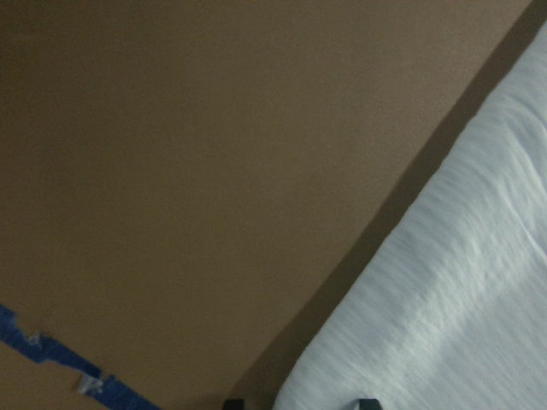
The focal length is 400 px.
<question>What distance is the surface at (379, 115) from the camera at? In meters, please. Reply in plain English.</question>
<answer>0.155 m.</answer>
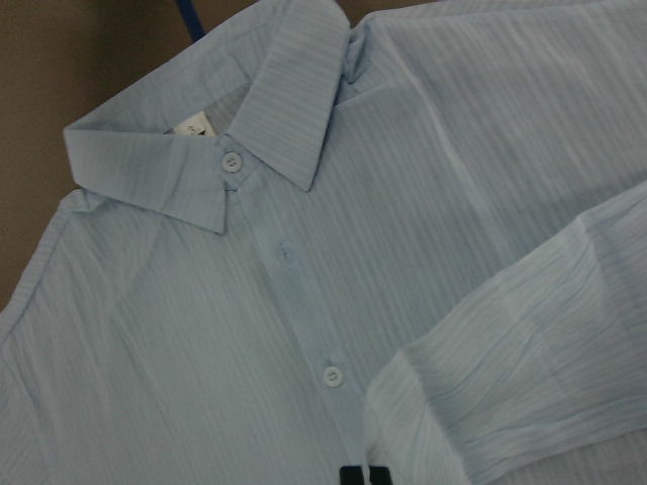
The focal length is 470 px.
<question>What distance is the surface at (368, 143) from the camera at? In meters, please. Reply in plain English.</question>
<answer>0.276 m.</answer>
